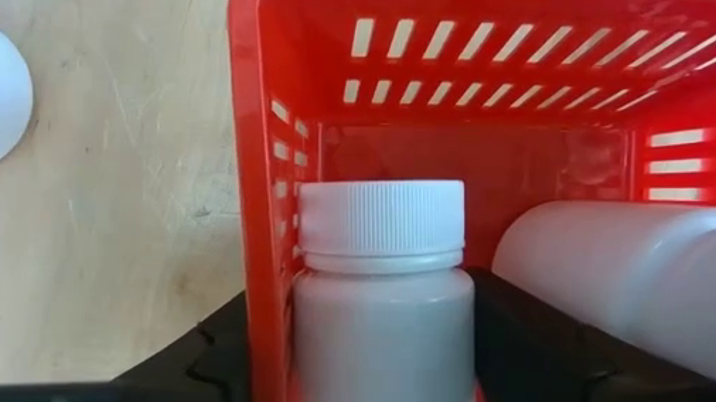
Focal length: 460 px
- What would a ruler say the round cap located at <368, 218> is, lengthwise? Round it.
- 0.03 m
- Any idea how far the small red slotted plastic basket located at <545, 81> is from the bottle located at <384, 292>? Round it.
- 0.06 m
